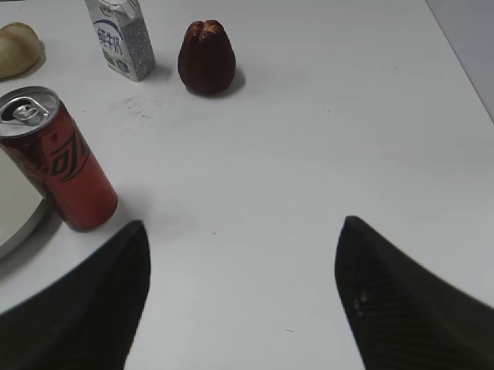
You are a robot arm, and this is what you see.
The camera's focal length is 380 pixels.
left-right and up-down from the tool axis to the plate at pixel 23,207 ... left by 0.219 meters, then down by 0.120 meters
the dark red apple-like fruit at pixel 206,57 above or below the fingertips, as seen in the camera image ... above
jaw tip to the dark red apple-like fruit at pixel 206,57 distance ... 0.360 meters
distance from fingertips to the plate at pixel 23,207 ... 0.347 meters
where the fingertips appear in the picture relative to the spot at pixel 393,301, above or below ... above
